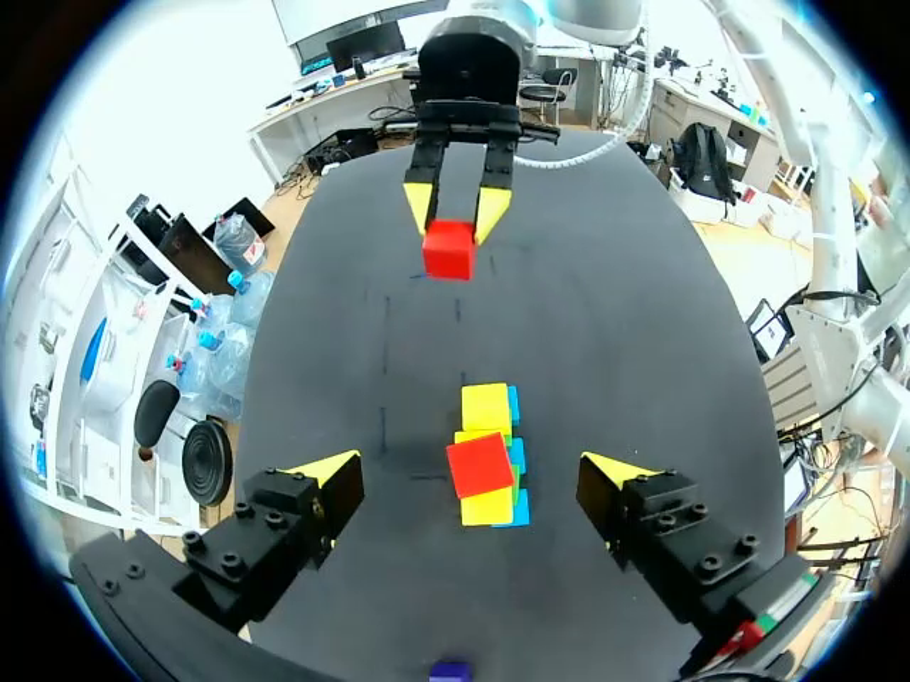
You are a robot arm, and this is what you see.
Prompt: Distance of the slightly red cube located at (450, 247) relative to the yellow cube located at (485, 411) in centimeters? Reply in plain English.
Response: roughly 10.7 cm

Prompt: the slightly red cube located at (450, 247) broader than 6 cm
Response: No

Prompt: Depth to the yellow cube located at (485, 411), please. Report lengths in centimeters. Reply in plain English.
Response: Looks like 19.0 cm.

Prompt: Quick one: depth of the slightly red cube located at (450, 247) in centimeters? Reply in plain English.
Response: The camera is 18.2 cm from the slightly red cube located at (450, 247).

